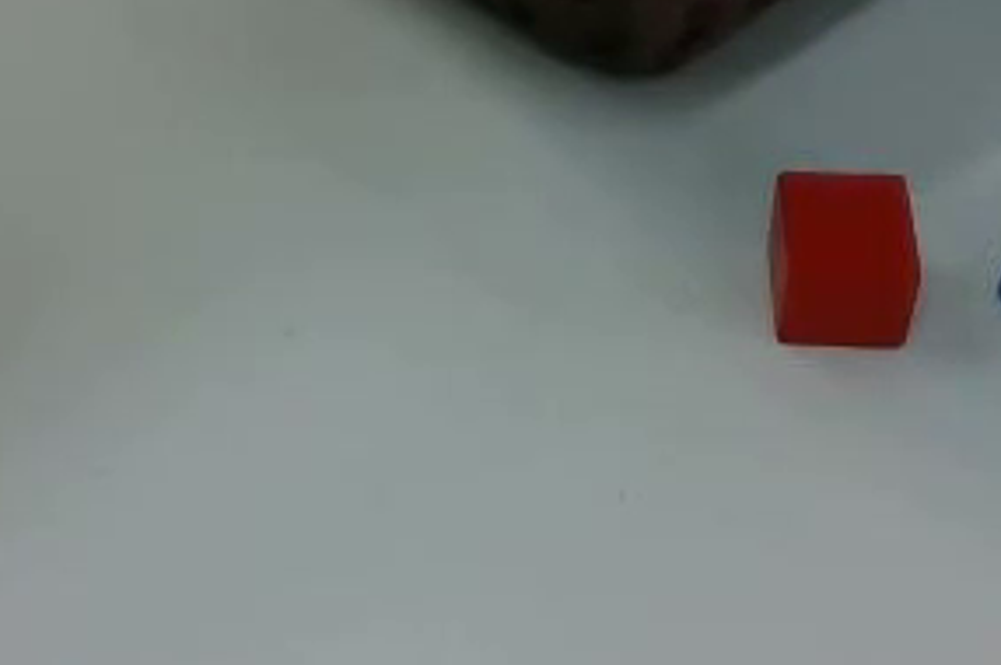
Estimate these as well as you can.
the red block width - 0.03 m
